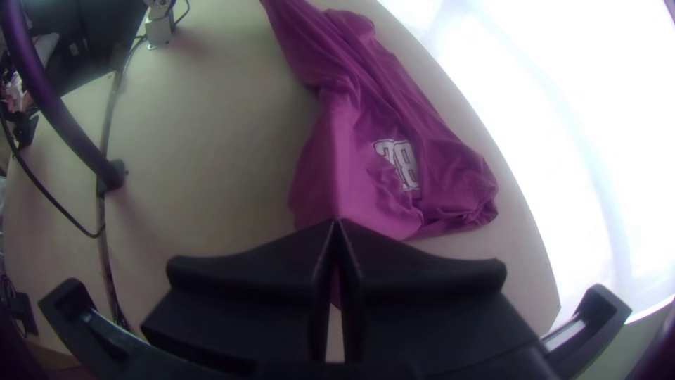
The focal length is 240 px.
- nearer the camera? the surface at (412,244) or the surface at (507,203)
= surface at (412,244)
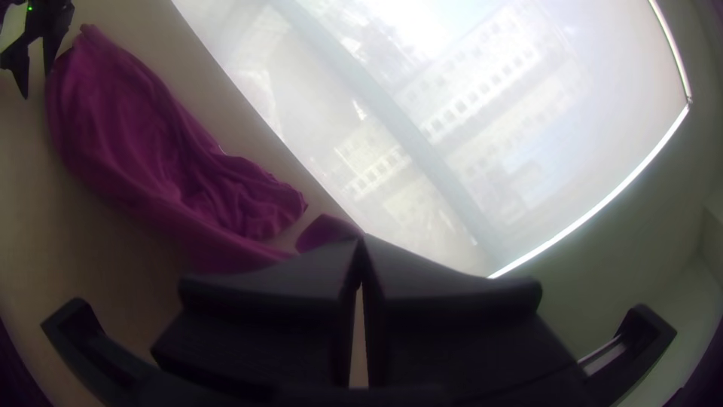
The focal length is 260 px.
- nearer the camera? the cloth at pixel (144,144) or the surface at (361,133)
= cloth at pixel (144,144)
